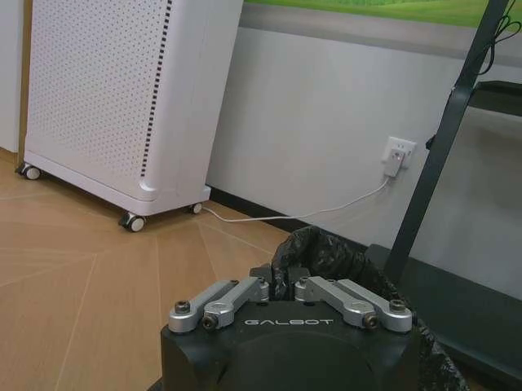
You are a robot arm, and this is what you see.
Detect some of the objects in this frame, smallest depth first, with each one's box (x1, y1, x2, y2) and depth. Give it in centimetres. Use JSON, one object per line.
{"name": "black metal shelf", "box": [468, 81, 522, 116], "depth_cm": 69.1}
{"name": "white air purifier", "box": [19, 0, 243, 231], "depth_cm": 85.0}
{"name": "black cable", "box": [477, 0, 522, 76], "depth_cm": 85.8}
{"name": "white power plug", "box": [384, 149, 405, 178], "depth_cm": 99.6}
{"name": "white wall socket", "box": [382, 137, 417, 168], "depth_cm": 100.1}

